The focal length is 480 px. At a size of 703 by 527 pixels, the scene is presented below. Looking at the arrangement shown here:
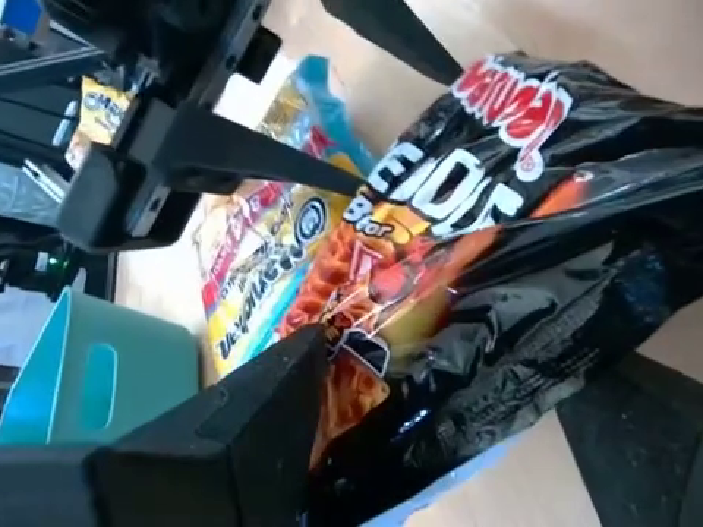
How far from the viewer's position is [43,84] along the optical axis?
57.1cm

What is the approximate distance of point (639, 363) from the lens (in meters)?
0.075

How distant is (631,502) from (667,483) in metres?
0.011

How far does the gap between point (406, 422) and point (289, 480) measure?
0.022 m

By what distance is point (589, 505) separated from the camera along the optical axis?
112 mm

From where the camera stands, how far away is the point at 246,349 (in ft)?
0.720

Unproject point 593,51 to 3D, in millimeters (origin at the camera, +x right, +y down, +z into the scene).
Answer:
(74, -65, 141)

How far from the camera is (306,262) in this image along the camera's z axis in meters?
0.194

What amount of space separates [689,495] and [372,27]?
161 mm

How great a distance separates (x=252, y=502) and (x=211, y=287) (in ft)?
0.665

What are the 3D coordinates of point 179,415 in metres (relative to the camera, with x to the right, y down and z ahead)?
(-0.023, 0.020, 0.066)

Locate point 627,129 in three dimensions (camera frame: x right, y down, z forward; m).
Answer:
(0.052, -0.025, 0.086)

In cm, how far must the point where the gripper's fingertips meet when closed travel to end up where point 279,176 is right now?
9.0

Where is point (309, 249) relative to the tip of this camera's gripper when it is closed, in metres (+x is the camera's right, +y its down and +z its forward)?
(-0.035, -0.024, 0.087)

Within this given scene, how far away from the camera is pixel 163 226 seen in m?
0.206

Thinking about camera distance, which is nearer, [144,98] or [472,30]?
[144,98]

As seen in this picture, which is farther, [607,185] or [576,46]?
[576,46]

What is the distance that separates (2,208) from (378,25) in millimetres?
3549

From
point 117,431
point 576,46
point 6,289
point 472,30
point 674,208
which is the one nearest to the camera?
point 674,208

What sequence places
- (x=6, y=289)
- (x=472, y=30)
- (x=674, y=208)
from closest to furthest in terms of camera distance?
(x=674, y=208)
(x=472, y=30)
(x=6, y=289)

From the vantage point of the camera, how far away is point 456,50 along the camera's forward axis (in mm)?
193

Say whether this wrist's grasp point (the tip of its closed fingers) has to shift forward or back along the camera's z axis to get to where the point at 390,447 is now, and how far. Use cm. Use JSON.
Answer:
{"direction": "back", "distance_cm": 2.3}

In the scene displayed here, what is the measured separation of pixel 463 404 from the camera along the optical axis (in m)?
0.080

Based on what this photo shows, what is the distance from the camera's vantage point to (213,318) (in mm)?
249

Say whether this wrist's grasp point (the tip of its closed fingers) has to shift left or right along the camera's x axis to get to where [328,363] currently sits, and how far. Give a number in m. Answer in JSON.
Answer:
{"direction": "left", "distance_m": 0.023}

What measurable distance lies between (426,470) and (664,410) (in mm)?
39
